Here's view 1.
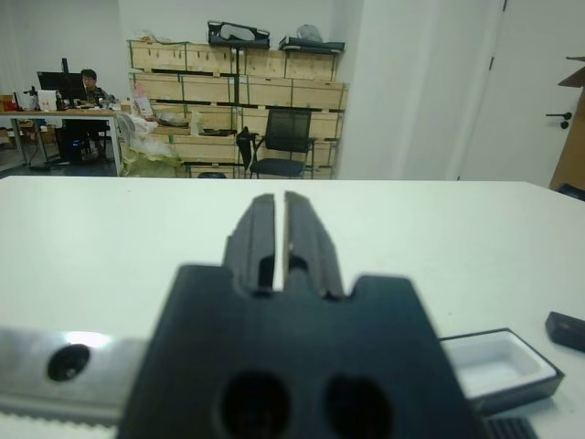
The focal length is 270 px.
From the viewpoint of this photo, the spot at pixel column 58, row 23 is 2.68 m away.
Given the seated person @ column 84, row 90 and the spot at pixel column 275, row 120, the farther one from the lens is the seated person @ column 84, row 90.
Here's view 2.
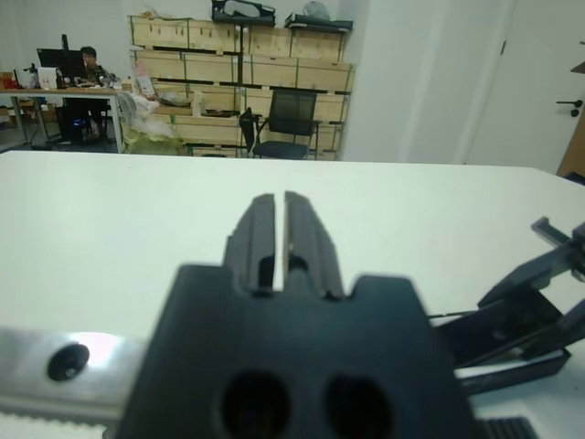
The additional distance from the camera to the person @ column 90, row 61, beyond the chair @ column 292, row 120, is 0.57 m.
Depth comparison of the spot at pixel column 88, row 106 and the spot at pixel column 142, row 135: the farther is the spot at pixel column 88, row 106.
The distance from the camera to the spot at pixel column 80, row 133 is 2.86 m.
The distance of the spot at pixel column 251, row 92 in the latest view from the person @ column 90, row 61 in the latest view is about 1.78 m.
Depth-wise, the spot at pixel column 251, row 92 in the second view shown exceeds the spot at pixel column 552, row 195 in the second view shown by 1.67 m.
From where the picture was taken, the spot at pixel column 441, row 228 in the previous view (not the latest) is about 0.45 m away.
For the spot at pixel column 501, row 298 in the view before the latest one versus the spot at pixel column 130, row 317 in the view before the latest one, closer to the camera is the spot at pixel column 130, row 317 in the view before the latest one.
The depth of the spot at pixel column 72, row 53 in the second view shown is 2.53 m.
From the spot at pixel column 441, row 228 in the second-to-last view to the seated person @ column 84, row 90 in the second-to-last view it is 3.36 m.
